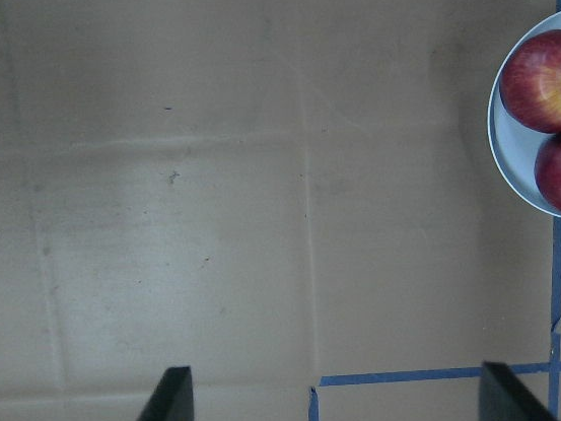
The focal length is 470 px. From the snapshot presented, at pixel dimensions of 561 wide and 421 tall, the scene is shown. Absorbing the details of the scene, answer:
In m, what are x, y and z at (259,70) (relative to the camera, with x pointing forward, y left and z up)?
(0.409, 0.019, 0.123)

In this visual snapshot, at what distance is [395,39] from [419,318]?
0.841ft

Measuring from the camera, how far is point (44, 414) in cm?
46.9

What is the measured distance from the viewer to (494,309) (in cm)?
43.7

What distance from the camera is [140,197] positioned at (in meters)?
0.431

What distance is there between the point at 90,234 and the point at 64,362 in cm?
12.9

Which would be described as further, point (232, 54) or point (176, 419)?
point (232, 54)

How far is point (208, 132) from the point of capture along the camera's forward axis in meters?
0.420

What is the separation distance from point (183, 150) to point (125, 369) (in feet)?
0.716

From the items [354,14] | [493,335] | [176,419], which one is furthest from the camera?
[493,335]

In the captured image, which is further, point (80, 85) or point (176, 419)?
point (80, 85)

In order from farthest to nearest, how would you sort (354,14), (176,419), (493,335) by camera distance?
(493,335)
(354,14)
(176,419)

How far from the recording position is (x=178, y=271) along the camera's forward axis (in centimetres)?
44.1

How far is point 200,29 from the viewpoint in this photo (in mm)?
406

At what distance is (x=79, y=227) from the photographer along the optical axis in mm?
437

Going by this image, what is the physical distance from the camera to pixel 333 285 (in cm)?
43.8

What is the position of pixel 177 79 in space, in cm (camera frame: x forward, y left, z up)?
(41.3, 9.0, 11.5)

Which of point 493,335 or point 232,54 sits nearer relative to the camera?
point 232,54

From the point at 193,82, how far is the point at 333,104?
0.124 meters

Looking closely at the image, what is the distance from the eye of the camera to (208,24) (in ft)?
1.328

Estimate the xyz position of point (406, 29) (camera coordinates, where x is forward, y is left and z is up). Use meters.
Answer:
(0.399, -0.109, 0.157)

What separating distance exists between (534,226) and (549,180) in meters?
0.064

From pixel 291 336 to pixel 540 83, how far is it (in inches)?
11.88
